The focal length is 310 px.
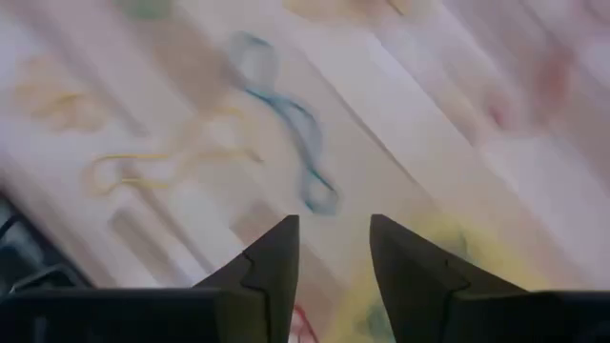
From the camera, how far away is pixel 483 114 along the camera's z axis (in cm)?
20.7

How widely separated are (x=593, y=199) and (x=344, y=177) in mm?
164

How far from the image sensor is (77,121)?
261mm

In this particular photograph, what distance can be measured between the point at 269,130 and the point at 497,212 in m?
0.173

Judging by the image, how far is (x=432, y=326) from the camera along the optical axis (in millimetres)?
65

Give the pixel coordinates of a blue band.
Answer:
(313, 122)

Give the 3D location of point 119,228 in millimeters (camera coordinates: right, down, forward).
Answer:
(-162, 48, 268)

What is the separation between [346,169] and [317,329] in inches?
5.20

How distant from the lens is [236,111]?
23.6cm

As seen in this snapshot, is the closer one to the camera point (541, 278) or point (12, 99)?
point (541, 278)

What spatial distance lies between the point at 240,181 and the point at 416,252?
18.5 centimetres

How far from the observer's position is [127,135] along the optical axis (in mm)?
254

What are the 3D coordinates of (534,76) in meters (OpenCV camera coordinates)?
(0.148, -0.063, 0.198)

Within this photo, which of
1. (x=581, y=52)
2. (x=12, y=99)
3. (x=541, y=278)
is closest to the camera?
(x=581, y=52)

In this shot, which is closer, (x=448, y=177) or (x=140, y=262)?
(x=448, y=177)

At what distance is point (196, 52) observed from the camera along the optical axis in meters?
0.235

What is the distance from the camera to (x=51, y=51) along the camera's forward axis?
0.839 ft

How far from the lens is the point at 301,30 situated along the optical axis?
0.220 meters
